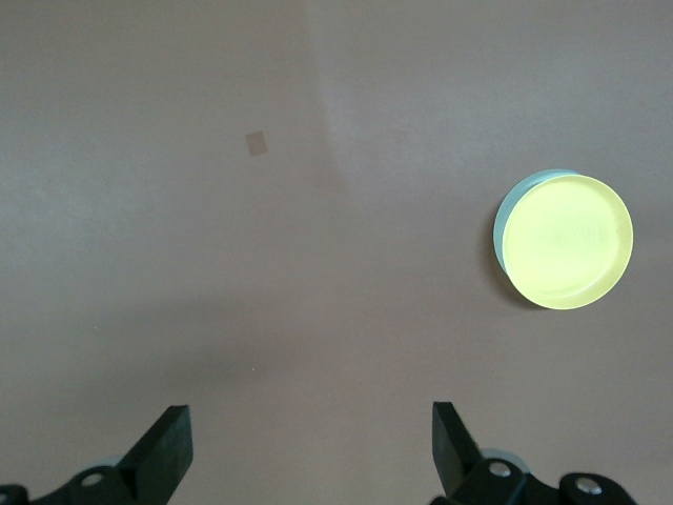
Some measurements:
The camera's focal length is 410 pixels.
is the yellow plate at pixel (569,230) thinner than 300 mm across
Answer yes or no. yes
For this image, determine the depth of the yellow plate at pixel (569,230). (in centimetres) Looks like 58.1 cm.
